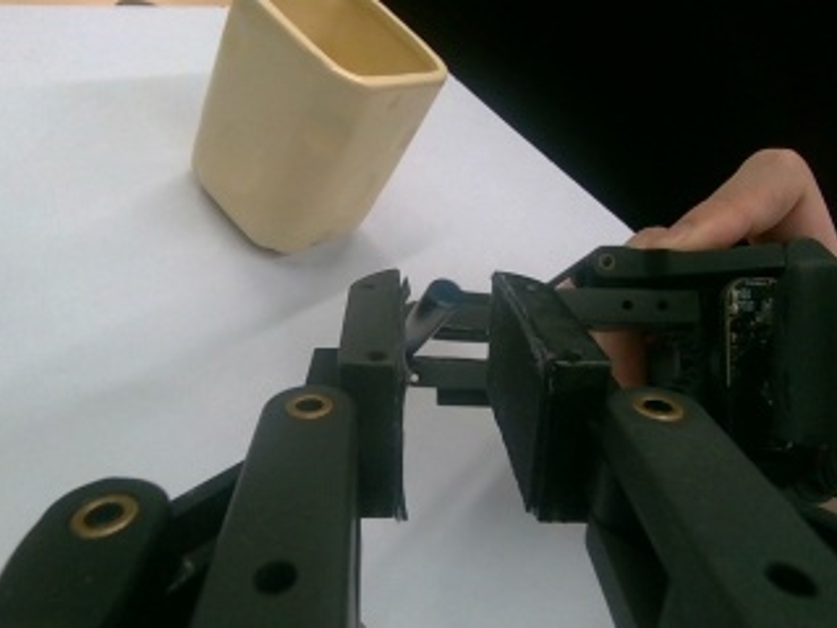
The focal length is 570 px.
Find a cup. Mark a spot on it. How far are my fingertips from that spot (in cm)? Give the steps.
Where the fingertips would meet: at (440, 324), depth ≈ 11.2 cm
Cup: at (325, 82), depth ≈ 22.8 cm
Ahead = object depth − fingertip depth = 22.8 − 11.2 = 11.6 cm
Right of the fingertips ≈ -3.6 cm
Down from the fingertips ≈ -9.5 cm
Straight-line distance = √(ahead² + right² + down²) = √(11.6² + (-3.6)² + (-9.5)²) = 15.4 cm
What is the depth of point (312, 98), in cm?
23.4
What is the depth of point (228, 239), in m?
0.297
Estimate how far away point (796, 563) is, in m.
0.049
